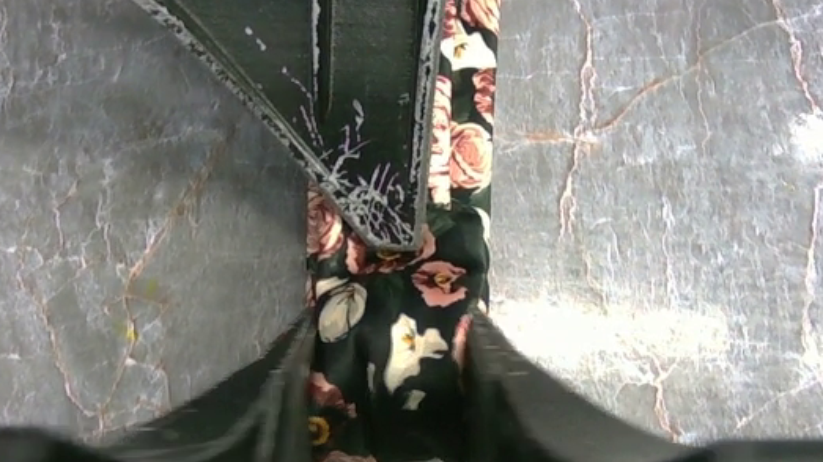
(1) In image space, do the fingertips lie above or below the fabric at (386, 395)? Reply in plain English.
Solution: The fingertips appear above the fabric at (386, 395) in the picture.
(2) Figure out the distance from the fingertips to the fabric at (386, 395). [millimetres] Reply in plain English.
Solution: Straight-line range from the fingertips to the fabric at (386, 395): 28 millimetres.
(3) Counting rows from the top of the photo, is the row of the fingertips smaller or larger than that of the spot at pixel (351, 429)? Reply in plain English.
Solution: The row number is smaller for the fingertips.
